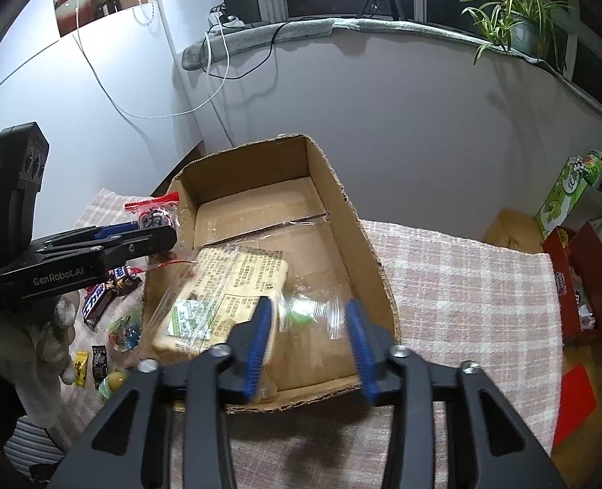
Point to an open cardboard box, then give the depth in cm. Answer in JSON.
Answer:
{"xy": [358, 231], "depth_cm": 17.3}

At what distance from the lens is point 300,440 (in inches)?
5.48

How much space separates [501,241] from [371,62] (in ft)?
1.833

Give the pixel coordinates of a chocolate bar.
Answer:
(97, 303)

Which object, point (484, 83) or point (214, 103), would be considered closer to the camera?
point (484, 83)

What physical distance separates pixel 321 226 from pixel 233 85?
1.722 ft

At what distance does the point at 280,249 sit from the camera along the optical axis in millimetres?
242

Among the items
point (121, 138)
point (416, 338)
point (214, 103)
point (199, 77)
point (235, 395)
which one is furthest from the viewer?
point (214, 103)

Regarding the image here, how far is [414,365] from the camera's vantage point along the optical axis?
69 mm

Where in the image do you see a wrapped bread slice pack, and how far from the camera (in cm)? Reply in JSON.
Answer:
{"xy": [226, 286], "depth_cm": 16.0}

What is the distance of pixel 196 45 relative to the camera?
0.438m

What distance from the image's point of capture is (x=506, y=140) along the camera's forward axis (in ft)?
1.262

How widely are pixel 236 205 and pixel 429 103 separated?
0.457m

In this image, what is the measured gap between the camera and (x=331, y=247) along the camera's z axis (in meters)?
0.235

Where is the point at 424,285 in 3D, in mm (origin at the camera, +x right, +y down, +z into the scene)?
(112, 38, 200)

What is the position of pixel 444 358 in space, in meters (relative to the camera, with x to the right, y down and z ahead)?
(0.116, 0.093, 0.159)

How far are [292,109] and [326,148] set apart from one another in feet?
0.449

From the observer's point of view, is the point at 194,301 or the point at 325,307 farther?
the point at 325,307

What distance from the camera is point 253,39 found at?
406 mm

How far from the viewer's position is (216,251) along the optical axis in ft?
0.624
